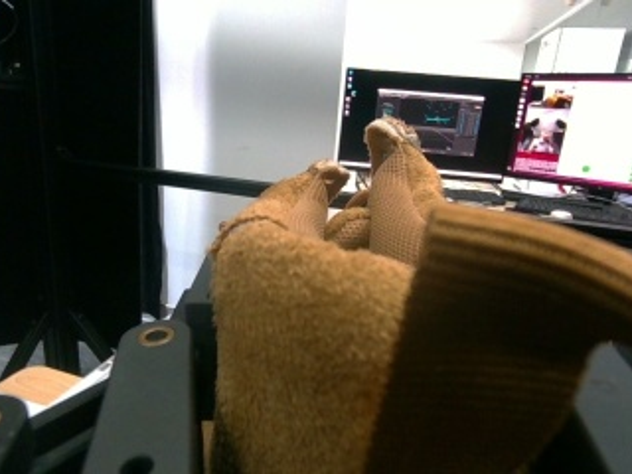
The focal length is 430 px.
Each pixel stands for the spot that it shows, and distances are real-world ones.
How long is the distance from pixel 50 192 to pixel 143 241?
0.384 m

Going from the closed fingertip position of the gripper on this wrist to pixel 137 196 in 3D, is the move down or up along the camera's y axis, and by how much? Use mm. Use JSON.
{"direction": "up", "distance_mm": 144}

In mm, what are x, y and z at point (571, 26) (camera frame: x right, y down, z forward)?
(1803, -1486, 3086)

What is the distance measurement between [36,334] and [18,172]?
0.519 metres

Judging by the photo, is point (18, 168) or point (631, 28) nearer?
point (18, 168)

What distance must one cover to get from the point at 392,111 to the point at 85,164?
40.75 inches

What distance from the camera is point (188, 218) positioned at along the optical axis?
1.851 meters

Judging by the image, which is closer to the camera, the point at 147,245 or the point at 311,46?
the point at 311,46

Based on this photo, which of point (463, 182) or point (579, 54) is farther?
point (579, 54)

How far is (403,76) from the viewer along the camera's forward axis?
1.519 meters

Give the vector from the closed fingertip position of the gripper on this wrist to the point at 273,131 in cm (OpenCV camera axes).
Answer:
(-16.8, -41.1, 152.6)

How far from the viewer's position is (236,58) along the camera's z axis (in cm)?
158.3

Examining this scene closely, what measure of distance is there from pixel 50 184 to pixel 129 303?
1.633ft

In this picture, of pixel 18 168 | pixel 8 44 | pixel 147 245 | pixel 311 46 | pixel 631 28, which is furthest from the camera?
pixel 631 28

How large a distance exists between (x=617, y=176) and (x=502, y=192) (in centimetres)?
33.6

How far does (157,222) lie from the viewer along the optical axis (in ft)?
6.112

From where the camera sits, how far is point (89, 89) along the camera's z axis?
127.7 centimetres

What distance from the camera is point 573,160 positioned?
1464 millimetres

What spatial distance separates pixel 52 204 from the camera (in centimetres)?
130.3

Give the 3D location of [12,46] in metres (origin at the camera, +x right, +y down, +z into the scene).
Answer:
(-0.861, -0.542, 1.172)

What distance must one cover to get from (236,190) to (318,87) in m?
0.646

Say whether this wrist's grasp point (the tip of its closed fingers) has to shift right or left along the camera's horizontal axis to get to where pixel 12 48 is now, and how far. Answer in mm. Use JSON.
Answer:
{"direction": "left", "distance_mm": 866}

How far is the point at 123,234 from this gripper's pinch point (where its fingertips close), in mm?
1504

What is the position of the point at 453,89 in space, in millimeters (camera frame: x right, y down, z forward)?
(480, -516, 1521)

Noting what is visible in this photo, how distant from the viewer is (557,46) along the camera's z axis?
121.98 inches

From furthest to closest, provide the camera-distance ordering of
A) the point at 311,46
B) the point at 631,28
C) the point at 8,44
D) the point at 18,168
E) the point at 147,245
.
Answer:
1. the point at 631,28
2. the point at 147,245
3. the point at 311,46
4. the point at 18,168
5. the point at 8,44

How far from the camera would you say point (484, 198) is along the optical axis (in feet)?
4.716
